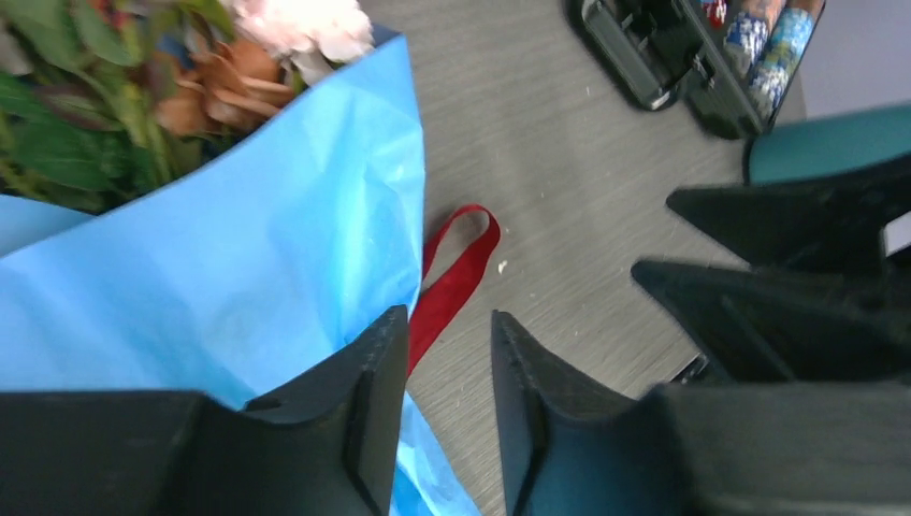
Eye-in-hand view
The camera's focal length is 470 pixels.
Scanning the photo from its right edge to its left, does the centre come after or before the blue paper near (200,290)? Before
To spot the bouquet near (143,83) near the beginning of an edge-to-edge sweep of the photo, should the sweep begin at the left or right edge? Left
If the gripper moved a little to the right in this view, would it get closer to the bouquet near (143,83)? No
